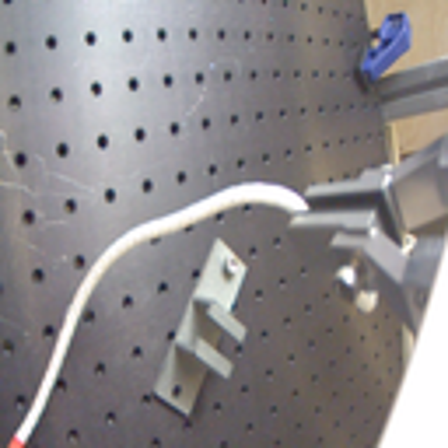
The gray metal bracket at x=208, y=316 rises 29 millimeters from the tabletop.
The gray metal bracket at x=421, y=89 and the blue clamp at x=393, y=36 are 54 millimeters apart.
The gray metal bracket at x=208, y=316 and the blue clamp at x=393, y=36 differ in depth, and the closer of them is the gray metal bracket.
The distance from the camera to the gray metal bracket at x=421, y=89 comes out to 359 millimeters.
